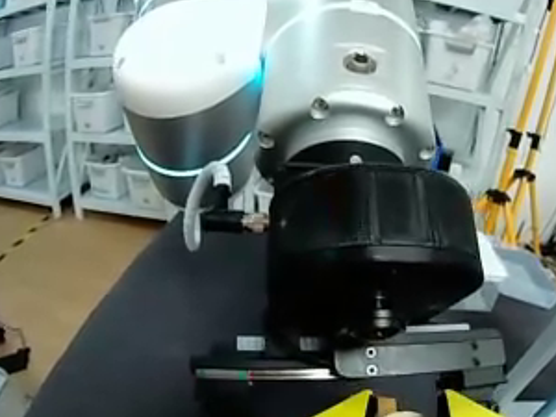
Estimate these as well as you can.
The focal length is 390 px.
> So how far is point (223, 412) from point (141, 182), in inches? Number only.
75.2
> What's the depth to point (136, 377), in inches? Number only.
14.9
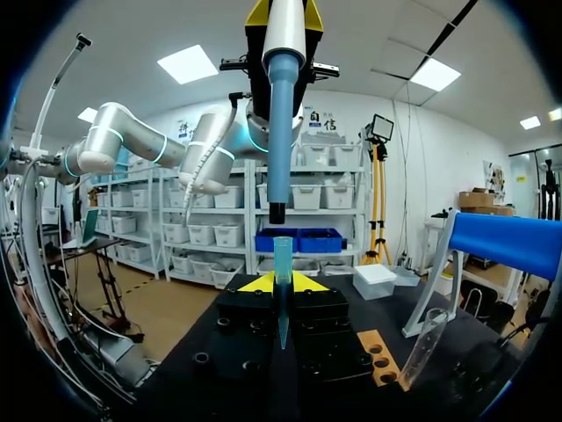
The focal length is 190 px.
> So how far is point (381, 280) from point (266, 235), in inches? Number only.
65.0
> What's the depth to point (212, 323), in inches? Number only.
13.6
